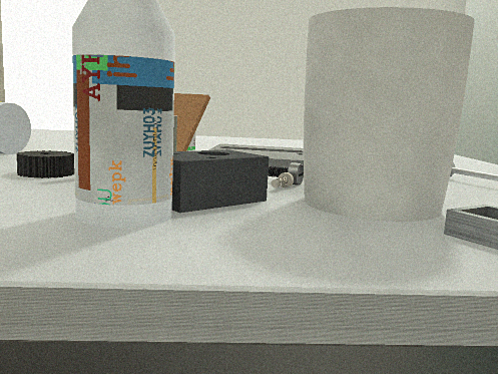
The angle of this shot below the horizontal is 10°.
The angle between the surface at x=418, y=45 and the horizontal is 90°.
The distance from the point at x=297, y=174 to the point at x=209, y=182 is 0.147m.
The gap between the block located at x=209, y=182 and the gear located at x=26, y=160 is 0.134m.
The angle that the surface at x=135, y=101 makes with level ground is 90°.
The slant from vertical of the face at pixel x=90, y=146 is 0°.
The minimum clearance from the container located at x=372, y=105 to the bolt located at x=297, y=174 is 0.037m.
